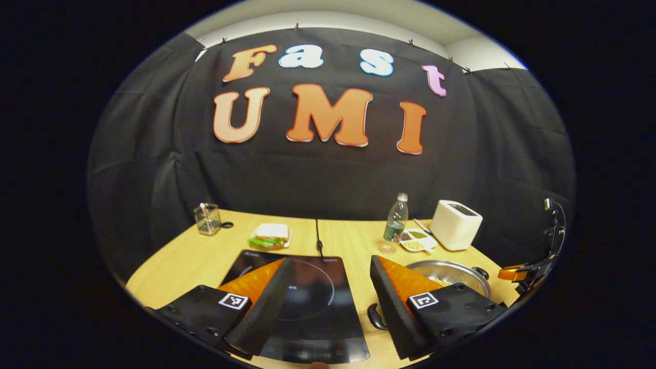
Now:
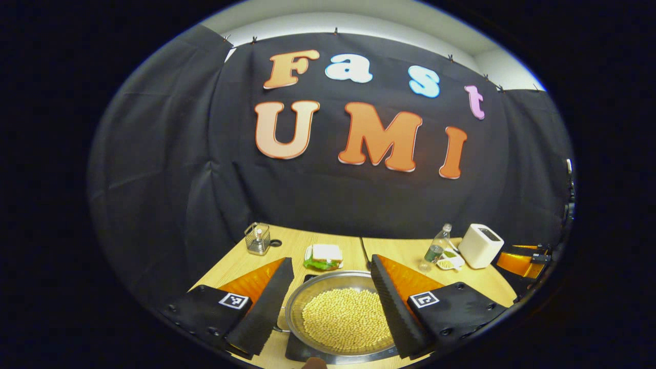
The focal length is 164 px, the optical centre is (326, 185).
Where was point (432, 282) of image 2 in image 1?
on the gripper
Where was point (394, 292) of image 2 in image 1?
on the gripper
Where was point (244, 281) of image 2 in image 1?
on the gripper
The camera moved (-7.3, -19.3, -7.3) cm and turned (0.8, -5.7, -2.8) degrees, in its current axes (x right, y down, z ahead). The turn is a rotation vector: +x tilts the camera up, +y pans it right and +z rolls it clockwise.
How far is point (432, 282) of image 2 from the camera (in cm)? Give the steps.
Match in image 1: it moves with the camera, so can't triangulate
Estimated depth ≈ 7.1 cm
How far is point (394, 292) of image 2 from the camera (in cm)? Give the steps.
Match in image 1: it moves with the camera, so can't triangulate
Estimated depth ≈ 7.1 cm
